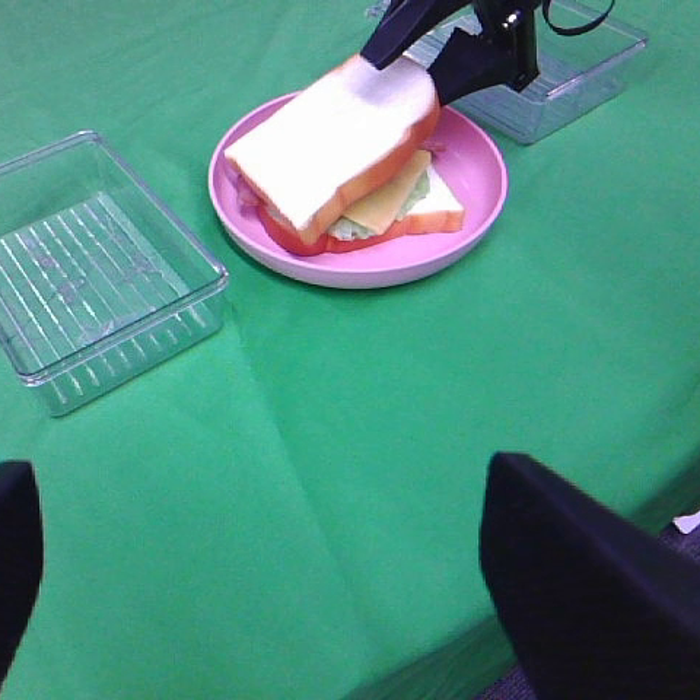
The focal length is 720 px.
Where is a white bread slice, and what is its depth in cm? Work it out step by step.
Location: (340, 139)
Edges: (267, 203), (431, 81)
Size in pixels = √((431 - 267)² + (203 - 81)²) = 204 px
Real size ≈ 13.3 cm
Distance from the camera = focal length · real size / size in pixels = 720 · 13.3 / 204 = 46.9 cm
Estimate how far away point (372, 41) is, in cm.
44.5
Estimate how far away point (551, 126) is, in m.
0.576
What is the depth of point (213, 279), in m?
0.444
